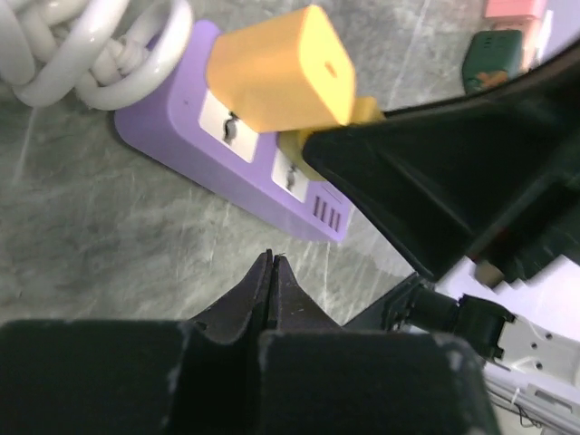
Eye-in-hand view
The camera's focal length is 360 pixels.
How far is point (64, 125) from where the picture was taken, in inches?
Around 5.2 in.

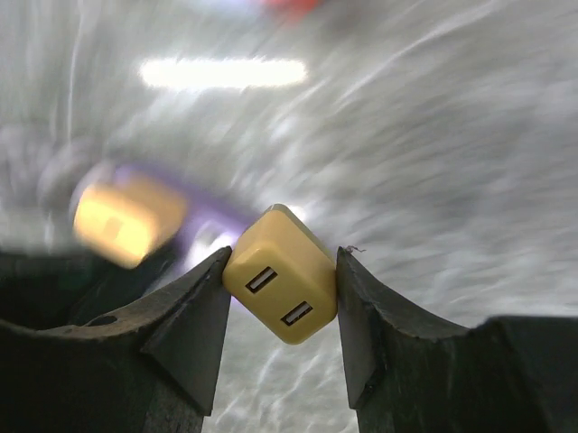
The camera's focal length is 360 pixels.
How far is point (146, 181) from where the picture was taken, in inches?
Around 8.4 in.

